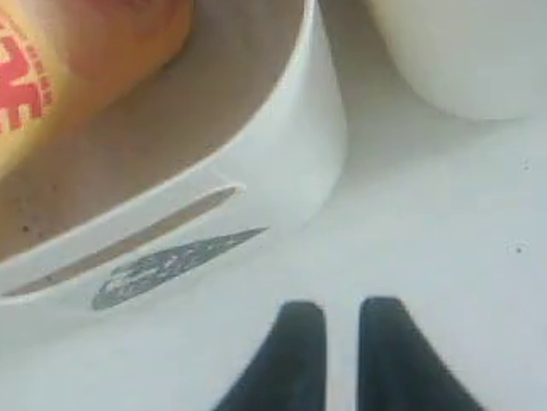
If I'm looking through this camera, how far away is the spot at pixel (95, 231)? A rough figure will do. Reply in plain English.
The depth of the spot at pixel (95, 231) is 9 inches.
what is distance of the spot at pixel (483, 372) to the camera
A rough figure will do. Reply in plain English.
In this image, the depth of the spot at pixel (483, 372) is roughly 13 inches.
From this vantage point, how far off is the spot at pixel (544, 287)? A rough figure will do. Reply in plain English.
The image puts the spot at pixel (544, 287) at a depth of 13 inches.
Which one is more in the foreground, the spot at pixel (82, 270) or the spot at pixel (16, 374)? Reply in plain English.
Between the spot at pixel (82, 270) and the spot at pixel (16, 374), the one more in the foreground is the spot at pixel (82, 270).
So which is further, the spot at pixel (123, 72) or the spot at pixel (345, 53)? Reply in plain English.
As for the spot at pixel (123, 72) and the spot at pixel (345, 53), the farther away is the spot at pixel (345, 53).
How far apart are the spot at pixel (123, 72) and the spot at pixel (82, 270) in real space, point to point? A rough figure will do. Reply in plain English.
The spot at pixel (123, 72) and the spot at pixel (82, 270) are 3 inches apart.
